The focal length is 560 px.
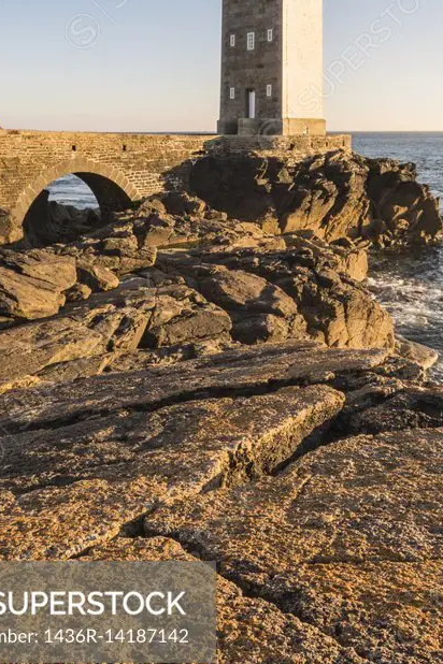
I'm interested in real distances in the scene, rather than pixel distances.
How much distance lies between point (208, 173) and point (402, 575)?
3398cm

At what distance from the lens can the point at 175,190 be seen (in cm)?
3513

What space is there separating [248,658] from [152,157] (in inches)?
1294

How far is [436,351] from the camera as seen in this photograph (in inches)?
760

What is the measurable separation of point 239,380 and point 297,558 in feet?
12.5

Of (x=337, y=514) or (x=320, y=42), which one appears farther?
(x=320, y=42)

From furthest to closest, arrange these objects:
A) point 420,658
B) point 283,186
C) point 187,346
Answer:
point 283,186 → point 187,346 → point 420,658

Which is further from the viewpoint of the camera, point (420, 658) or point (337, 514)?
point (337, 514)

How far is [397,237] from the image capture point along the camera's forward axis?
121ft

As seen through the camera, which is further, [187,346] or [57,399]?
[187,346]

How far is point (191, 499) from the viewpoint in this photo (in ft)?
17.9

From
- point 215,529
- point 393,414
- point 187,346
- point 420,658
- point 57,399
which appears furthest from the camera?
point 187,346

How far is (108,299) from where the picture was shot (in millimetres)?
14112

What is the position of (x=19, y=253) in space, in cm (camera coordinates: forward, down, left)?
(1591, -225, 553)

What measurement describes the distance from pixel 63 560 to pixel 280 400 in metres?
3.42

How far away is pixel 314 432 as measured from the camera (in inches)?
275

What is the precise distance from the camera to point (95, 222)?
3539 centimetres

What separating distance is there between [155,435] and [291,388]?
2.08 metres

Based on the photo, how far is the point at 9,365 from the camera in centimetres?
1101

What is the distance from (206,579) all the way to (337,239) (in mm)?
33262

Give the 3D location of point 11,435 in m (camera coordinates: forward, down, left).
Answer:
(7.49, 1.26, 2.60)

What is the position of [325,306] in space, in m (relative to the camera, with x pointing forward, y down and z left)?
(17.45, -0.83, -3.27)

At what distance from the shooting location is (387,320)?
61.8 ft
